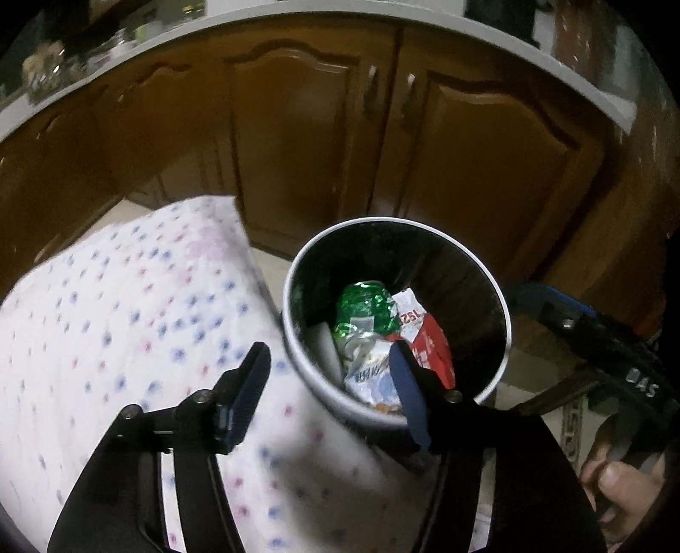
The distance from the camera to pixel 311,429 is 0.156 m.
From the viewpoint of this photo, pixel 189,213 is 0.293 m away.
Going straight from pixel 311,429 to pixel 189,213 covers 0.283 m.
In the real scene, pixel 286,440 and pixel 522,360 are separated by 0.909 m, point to point.
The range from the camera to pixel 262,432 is 0.152 m.
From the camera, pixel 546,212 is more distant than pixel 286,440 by 0.249 m.
